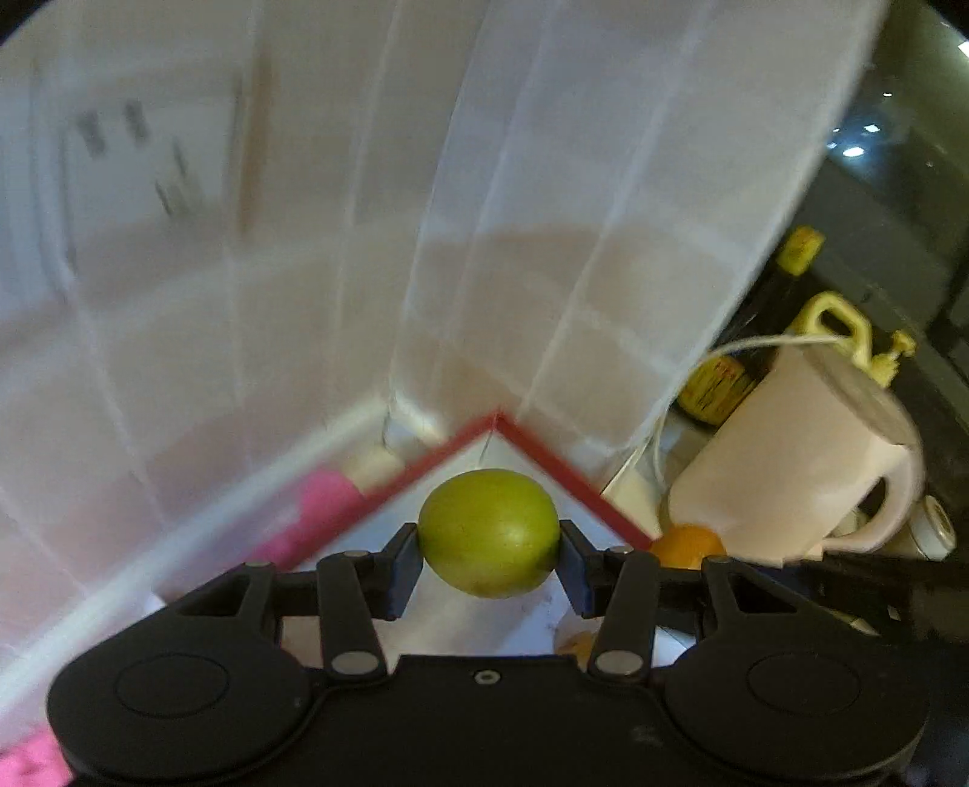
Prompt: Suppose an object were set at the exact midpoint of the white kettle and the green round fruit seen at (486, 525). Would it show up right of the white kettle in the image?
1. yes 2. no
Response: 2

Prompt: From the camera's view, which side of the green round fruit seen at (486, 525) should I push, right or left, to slide it toward the white kettle?
1. right 2. left
Response: 2

Prompt: If the two were slid sideways, each keeping its distance from the camera, until they overlapped in the picture, which of the green round fruit seen at (486, 525) or the white kettle would be partly hidden?
1. the white kettle 2. the green round fruit
Response: 1

Prompt: First claim: the green round fruit seen at (486, 525) is not nearer the camera than the white kettle. Second claim: the white kettle is not nearer the camera than the green round fruit seen at (486, 525). Which is accurate, the first claim or the second claim?
1. the first claim 2. the second claim
Response: 2

